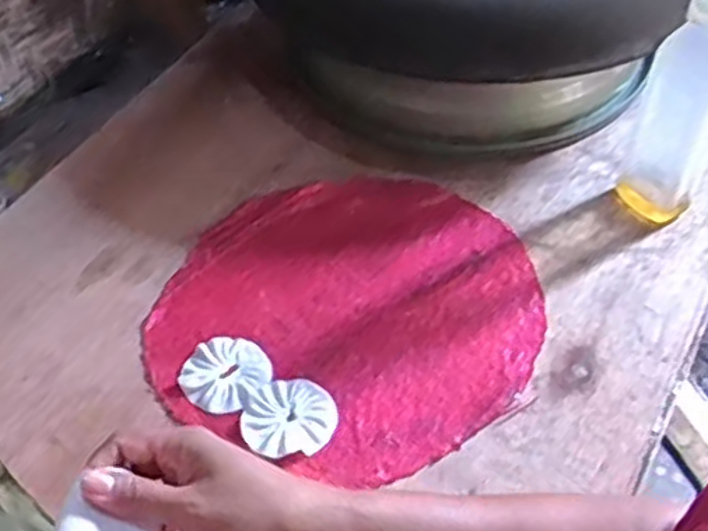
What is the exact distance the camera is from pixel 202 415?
66.6 centimetres

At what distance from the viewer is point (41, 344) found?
71.1 centimetres

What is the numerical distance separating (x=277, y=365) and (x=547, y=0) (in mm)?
411

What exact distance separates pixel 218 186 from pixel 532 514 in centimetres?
51.0

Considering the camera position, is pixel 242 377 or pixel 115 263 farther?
pixel 115 263

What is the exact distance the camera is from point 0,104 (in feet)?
3.321

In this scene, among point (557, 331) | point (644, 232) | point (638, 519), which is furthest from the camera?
point (644, 232)

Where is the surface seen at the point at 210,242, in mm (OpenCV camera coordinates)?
(-140, -22, 813)

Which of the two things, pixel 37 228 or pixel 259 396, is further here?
pixel 37 228

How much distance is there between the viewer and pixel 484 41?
79.5cm

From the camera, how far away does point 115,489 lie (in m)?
0.420

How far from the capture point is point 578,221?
81.0 centimetres

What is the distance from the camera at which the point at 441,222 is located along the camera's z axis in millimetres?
817

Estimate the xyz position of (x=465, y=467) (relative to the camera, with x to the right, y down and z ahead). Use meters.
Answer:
(0.084, 0.153, 0.630)

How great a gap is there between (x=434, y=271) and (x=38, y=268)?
1.214 feet

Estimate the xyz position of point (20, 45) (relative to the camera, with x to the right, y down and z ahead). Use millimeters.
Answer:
(-404, -266, 1011)

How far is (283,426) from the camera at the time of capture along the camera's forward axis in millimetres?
657

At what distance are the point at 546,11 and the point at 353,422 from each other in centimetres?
41.4

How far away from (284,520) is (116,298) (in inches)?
15.60

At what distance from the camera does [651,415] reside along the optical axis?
663 mm

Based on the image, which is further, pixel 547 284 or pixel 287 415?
pixel 547 284

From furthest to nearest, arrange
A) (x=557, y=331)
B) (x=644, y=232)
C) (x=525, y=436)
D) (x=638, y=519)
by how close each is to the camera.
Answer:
1. (x=644, y=232)
2. (x=557, y=331)
3. (x=525, y=436)
4. (x=638, y=519)

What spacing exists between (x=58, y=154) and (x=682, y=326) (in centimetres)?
73.3
